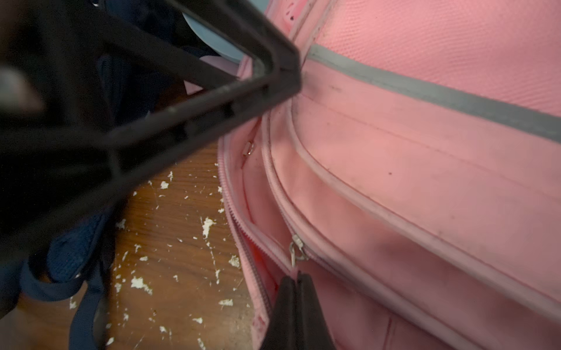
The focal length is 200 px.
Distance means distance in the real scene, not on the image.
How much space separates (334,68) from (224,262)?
0.182m

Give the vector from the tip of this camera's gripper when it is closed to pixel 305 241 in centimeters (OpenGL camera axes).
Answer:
(1.4, 1.4, -2.1)

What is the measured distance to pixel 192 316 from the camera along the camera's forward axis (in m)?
0.185

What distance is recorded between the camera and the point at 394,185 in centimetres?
9.0

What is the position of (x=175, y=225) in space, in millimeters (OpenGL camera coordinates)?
(-123, -55, -229)

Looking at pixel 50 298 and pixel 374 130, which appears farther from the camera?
pixel 50 298

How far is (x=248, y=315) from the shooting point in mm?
170

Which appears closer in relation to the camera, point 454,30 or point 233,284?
point 454,30

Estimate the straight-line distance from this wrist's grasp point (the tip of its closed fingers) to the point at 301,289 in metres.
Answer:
0.018

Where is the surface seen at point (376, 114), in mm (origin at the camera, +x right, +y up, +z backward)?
(49, 29, -101)

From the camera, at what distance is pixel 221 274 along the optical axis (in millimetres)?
191

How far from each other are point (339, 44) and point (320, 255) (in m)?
0.113

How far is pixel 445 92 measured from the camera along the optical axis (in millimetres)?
91

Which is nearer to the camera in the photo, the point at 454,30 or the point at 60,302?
the point at 454,30

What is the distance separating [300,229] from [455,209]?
7.1 centimetres

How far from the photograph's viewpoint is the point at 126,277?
0.224 metres

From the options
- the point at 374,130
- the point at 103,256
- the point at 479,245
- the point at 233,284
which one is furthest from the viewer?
the point at 103,256

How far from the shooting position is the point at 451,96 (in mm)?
90

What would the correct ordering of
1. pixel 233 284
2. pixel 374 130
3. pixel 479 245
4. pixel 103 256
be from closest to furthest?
pixel 479 245, pixel 374 130, pixel 233 284, pixel 103 256

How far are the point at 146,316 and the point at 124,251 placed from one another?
80mm

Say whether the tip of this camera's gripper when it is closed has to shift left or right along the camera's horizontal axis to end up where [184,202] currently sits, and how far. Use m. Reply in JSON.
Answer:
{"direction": "left", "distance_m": 0.117}

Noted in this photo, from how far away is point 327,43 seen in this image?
0.115m

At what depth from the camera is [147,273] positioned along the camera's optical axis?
21.6 cm

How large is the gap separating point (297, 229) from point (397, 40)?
0.356 ft

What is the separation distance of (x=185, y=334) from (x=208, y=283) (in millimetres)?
44

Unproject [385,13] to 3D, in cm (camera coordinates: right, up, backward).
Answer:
(5.5, 8.0, -10.4)

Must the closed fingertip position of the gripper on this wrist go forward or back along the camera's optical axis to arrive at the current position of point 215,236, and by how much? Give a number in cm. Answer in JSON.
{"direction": "forward", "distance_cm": 11.3}
